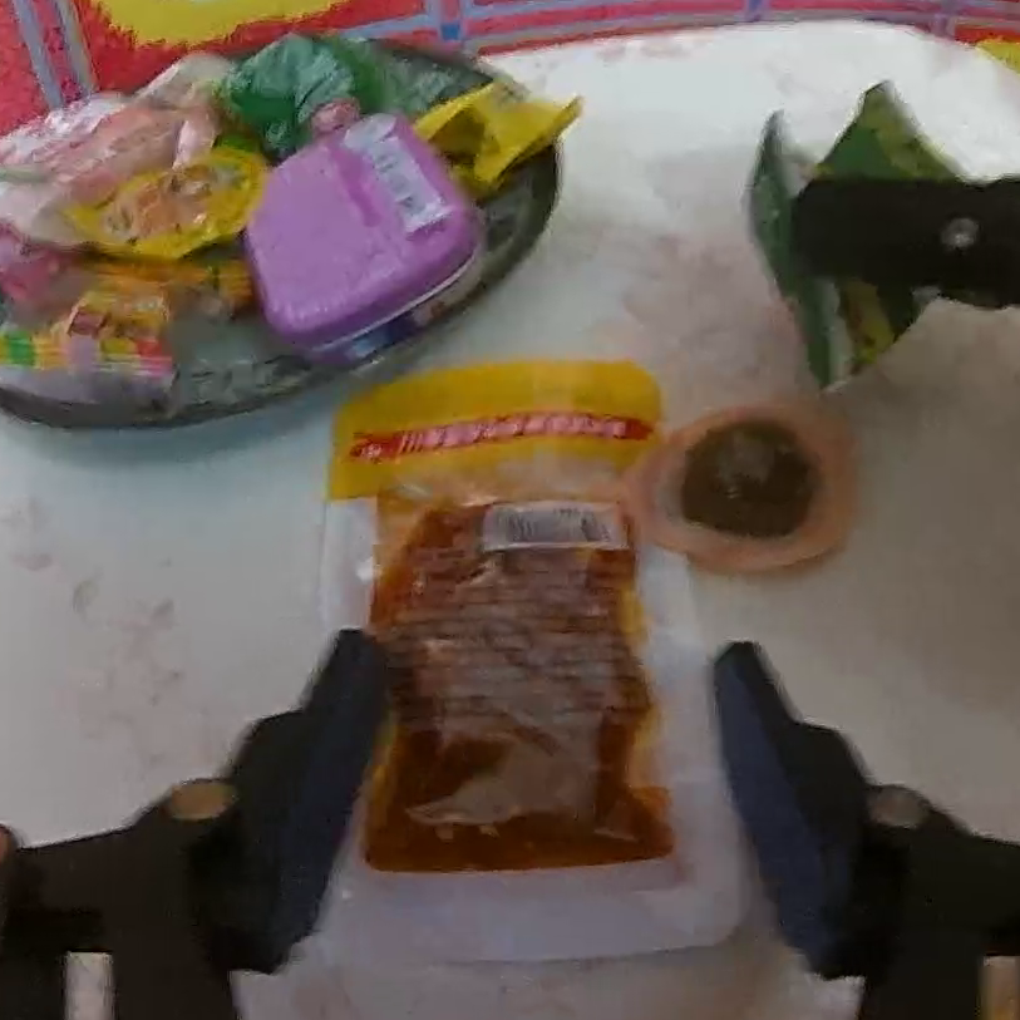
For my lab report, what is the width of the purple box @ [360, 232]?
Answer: My estimate is 48 mm.
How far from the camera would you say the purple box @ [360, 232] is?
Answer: 149 mm or so.
